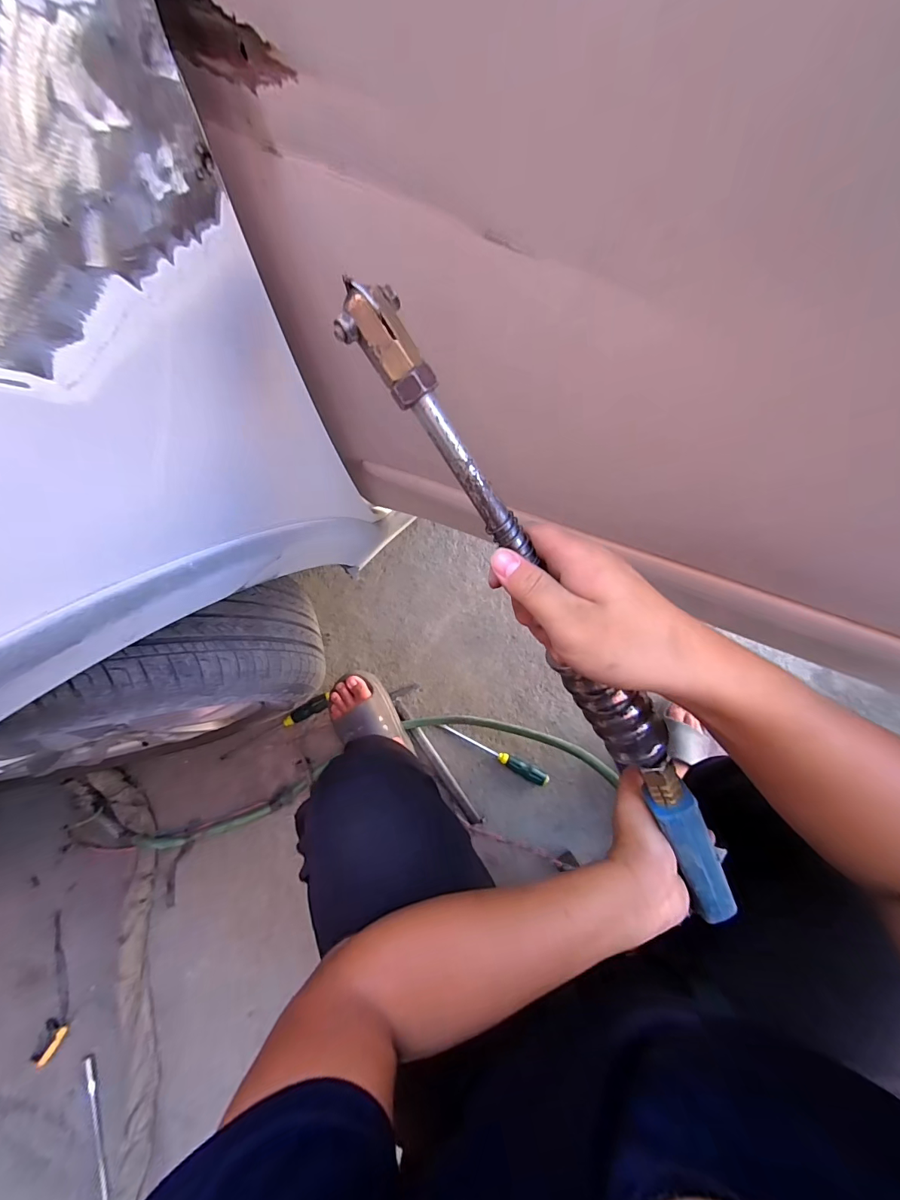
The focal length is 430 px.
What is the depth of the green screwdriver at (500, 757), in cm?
88.0
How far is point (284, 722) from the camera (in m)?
0.871
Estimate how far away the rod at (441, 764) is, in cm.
86.8
